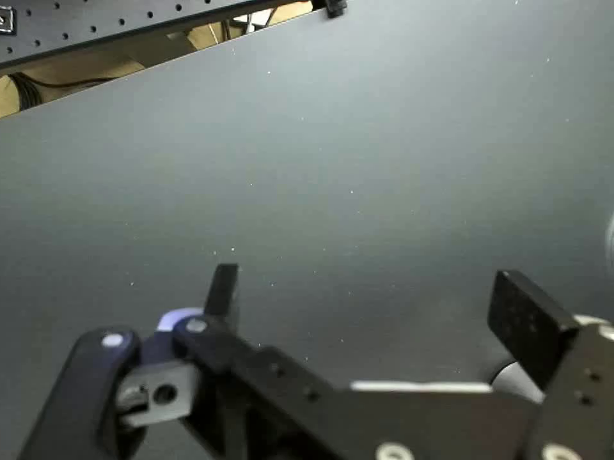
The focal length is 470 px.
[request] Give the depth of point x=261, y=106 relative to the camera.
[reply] Somewhere near 49.7 centimeters.
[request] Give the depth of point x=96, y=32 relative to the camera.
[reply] Somewhere near 48.5 centimeters.
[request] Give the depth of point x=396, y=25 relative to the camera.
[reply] Somewhere near 49.0 centimeters.
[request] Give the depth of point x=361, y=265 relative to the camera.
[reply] Somewhere near 52.4 centimeters.
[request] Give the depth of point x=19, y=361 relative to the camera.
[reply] Somewhere near 53.0 centimeters.
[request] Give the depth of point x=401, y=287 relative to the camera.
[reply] Somewhere near 52.9 centimeters.
